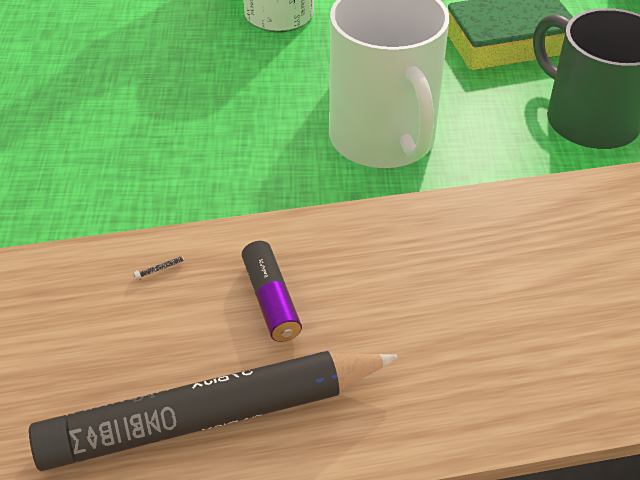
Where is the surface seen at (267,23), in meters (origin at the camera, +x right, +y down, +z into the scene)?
(-0.048, -0.199, 0.842)

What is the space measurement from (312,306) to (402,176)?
1.047ft

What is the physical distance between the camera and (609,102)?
705 millimetres

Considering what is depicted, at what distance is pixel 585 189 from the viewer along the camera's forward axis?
46.7 cm

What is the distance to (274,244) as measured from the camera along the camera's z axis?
0.441m

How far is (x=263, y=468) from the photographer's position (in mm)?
358

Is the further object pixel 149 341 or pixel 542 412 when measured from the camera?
pixel 149 341

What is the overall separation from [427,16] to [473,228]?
0.996ft

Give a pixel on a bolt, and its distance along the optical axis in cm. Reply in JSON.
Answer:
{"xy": [157, 268], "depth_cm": 42.6}

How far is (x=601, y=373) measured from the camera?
38.9 cm

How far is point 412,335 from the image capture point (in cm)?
40.3

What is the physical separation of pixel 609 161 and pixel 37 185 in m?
0.450

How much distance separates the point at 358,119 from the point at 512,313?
31.4 cm

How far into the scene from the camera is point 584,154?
0.734 metres

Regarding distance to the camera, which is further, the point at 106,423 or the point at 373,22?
the point at 373,22

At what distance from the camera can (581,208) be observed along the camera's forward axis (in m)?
0.458

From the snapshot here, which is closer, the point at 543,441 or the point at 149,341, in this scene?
the point at 543,441

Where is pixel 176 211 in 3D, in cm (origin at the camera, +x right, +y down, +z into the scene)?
(-10.8, -2.1, 68.8)
